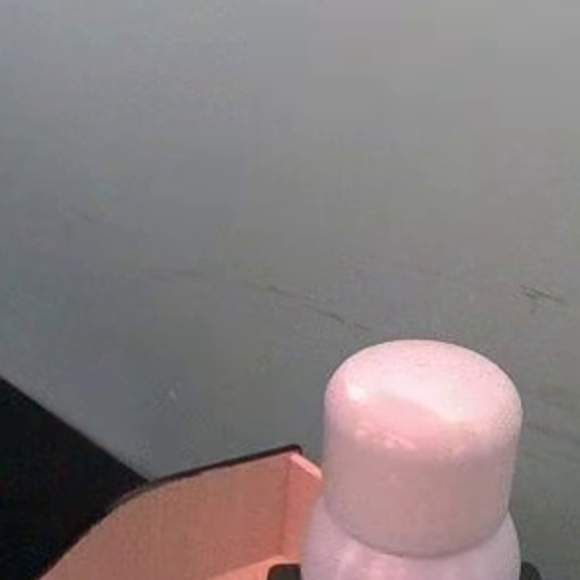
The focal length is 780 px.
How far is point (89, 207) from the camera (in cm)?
59.1
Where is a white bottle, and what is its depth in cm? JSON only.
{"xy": [413, 545], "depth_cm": 12.4}
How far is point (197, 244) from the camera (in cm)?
50.7
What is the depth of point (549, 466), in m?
0.36
